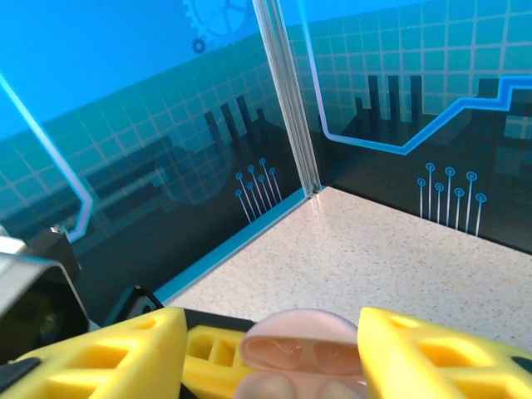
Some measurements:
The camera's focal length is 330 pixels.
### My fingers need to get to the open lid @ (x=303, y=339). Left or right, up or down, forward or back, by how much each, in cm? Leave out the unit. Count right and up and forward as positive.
(1.0, -1.3, 0.6)

